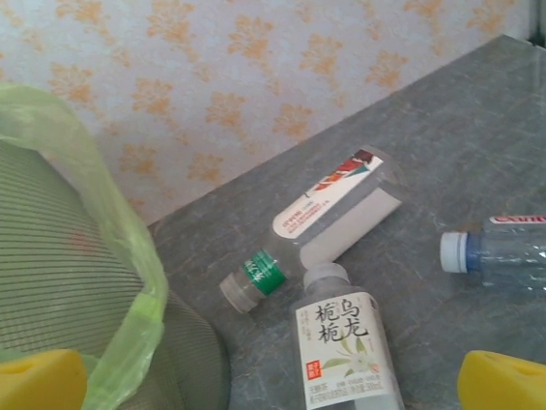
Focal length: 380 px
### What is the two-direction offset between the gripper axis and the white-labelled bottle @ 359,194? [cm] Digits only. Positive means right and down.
8.3, 5.6

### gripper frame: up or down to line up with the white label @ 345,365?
down

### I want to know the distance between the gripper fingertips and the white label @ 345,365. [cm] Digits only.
18.3

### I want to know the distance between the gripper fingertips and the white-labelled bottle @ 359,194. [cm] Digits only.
28.1

